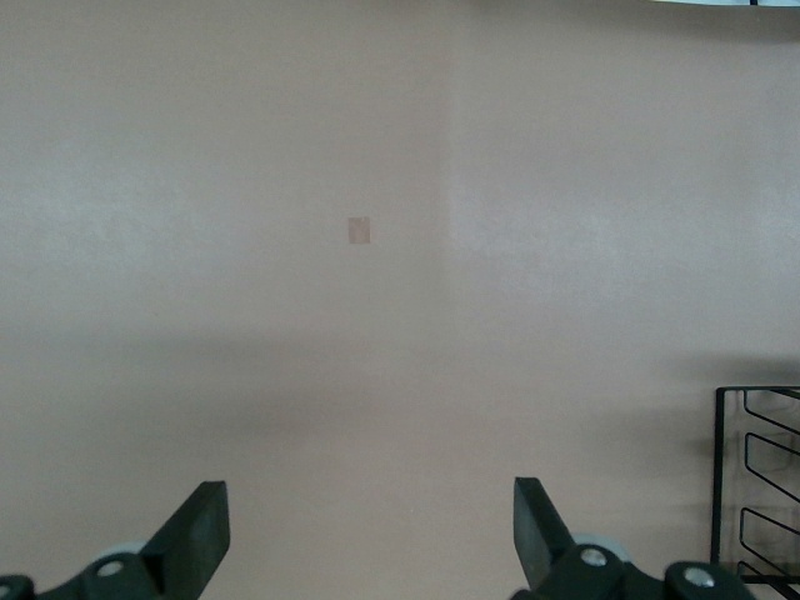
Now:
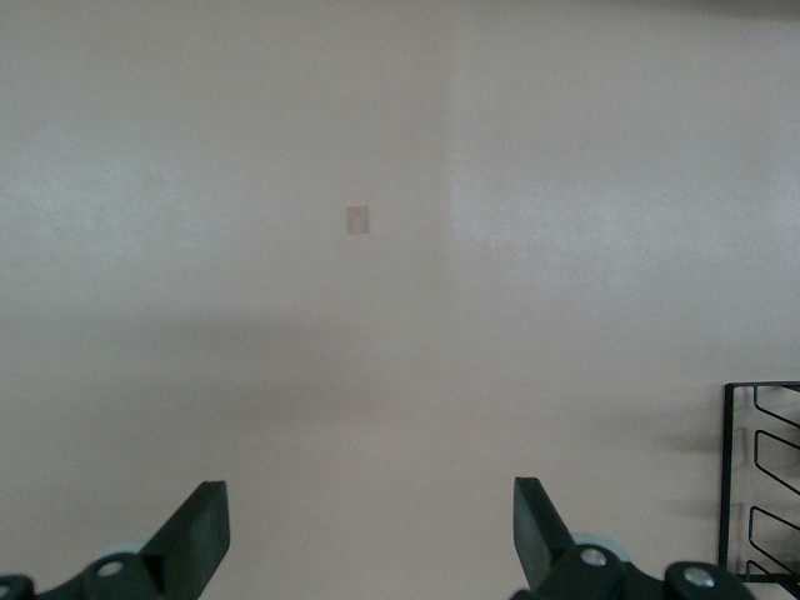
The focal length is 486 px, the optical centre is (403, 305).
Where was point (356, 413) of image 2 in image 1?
[358, 417]
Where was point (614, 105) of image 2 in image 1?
[603, 121]
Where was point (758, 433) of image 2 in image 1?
[748, 435]
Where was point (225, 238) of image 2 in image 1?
[232, 247]
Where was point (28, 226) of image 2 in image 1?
[42, 236]
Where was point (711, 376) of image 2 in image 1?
[702, 381]
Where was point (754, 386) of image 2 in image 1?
[744, 390]
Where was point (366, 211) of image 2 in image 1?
[368, 222]
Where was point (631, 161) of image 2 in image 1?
[621, 174]
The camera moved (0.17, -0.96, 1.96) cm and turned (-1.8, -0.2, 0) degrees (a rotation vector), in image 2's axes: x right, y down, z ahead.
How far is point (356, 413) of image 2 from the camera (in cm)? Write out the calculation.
Match in image 1: (358, 417)
Lens distortion: small
Corrected for the turn = (358, 417) rotated by (1.8, 0.2, 0) degrees = (360, 401)
Disparity in y = 401 − 413 = -12 px
Pixels from centre = 401 − 305 = 96 px
Depth = (focal length × move down − pixels from centre × move ahead) ÷ disparity = (486 × (-0.96) − 96 × 1.96) ÷ (-12) = (-466.56 − 188.16) ÷ (-12) = -654.72 ÷ (-12) = 54.6 cm
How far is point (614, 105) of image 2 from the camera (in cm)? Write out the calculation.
Match in image 1: (603, 121)
Lens distortion: small
Corrected for the turn = (603, 121) rotated by (1.8, 0.2, 0) degrees = (608, 103)
Disparity in x = 608 − 614 = -6 px, too small to triangulate
Depth by eye ≈ 51.9 cm
